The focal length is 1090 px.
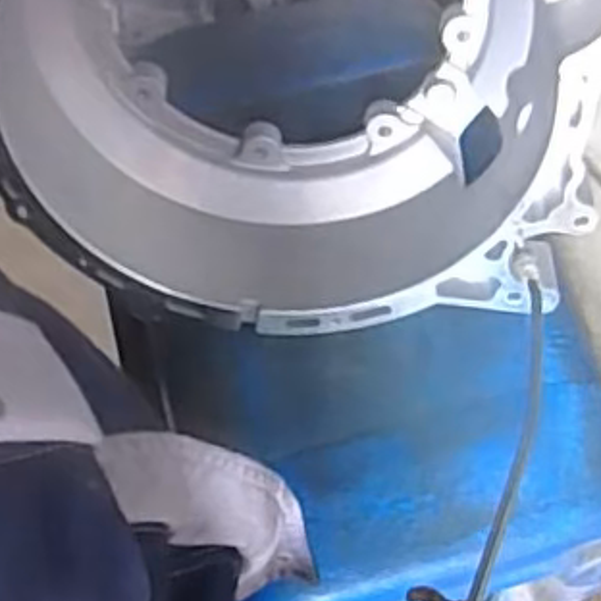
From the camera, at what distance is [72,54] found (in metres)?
0.656

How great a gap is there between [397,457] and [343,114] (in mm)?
262

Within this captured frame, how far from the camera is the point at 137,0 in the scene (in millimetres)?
1081

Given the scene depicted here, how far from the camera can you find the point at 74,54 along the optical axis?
0.657 meters

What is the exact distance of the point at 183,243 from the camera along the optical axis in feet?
2.304

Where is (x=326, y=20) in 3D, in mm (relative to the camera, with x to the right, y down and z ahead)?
(21, -205, 834)

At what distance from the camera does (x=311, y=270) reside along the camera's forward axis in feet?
2.337

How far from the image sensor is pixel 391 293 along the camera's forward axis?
672 mm

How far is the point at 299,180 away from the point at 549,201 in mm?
186

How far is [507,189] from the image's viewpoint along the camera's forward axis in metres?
0.639

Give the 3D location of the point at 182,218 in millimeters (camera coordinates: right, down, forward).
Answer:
(-74, -51, 716)

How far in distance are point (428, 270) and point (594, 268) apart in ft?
1.149

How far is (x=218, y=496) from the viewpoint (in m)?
0.395

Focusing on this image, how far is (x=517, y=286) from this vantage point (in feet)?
2.199

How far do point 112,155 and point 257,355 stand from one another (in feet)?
0.494

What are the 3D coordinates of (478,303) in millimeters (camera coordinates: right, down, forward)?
(112, 2, 682)
